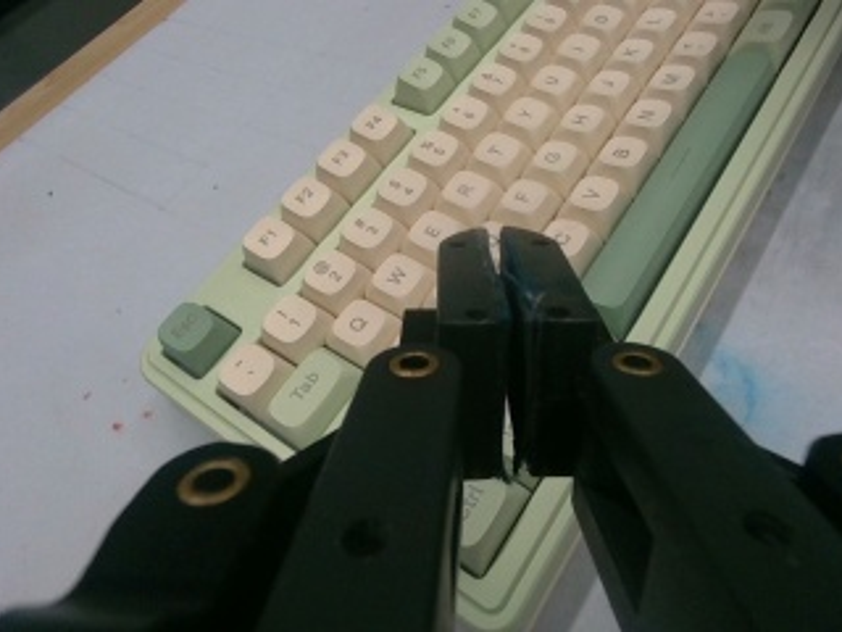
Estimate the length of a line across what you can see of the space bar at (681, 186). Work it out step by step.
True span ≈ 1.6 cm
Edges: (655, 171), (703, 199)
Apparent span = √((703 - 655)² + (199 - 171)²) = 56 px
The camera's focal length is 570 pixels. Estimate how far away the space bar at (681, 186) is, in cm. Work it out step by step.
Distance from the camera = focal length · true span / apparent span = 570 · 1.6 / 56 = 16.3 cm
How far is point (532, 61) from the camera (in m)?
0.210
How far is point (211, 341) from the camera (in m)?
0.172
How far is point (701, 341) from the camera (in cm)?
17.2
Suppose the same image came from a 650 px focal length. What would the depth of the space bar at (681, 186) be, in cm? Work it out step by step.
Distance from the camera = focal length · true span / apparent span = 650 · 1.6 / 56 = 18.6 cm
